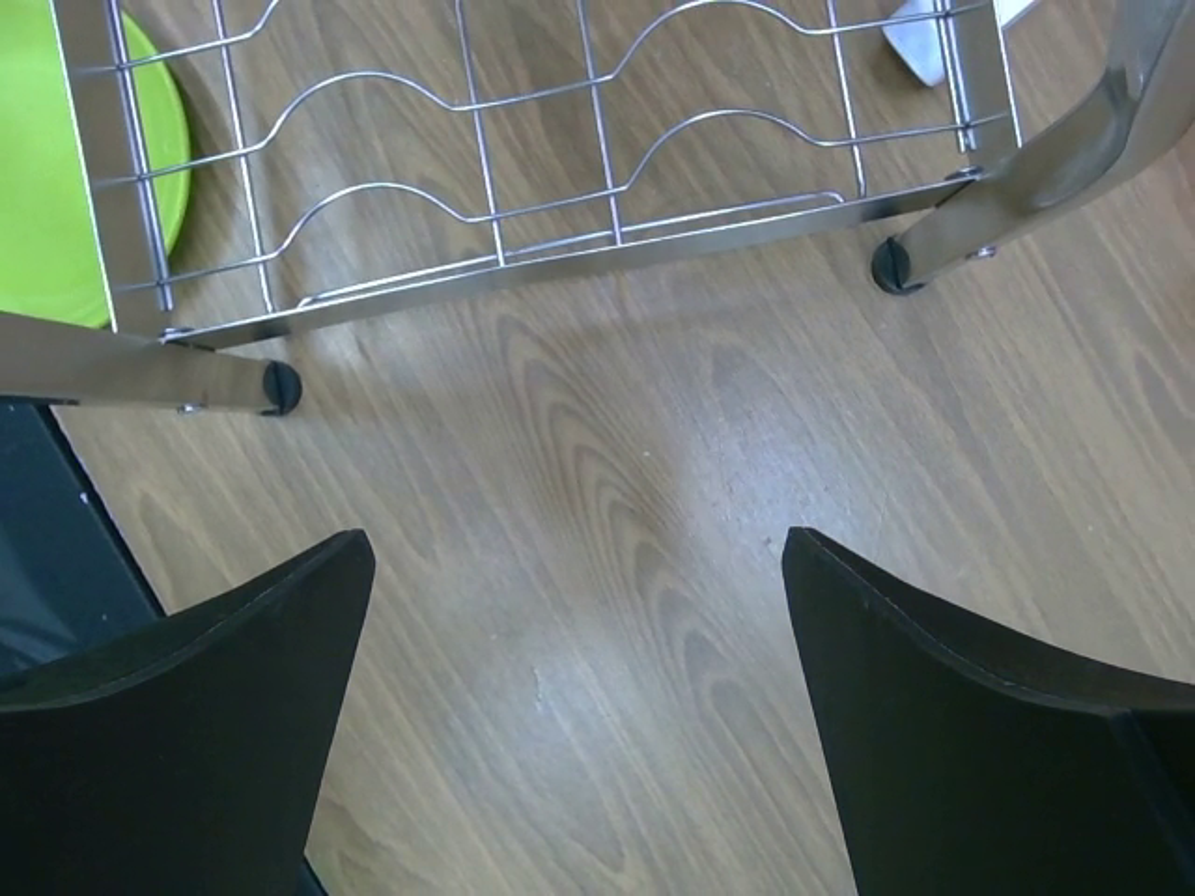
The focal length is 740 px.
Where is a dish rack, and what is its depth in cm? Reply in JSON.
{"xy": [1005, 187], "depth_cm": 19.5}
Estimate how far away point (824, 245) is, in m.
0.293
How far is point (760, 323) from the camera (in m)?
0.296
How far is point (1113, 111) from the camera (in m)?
0.144
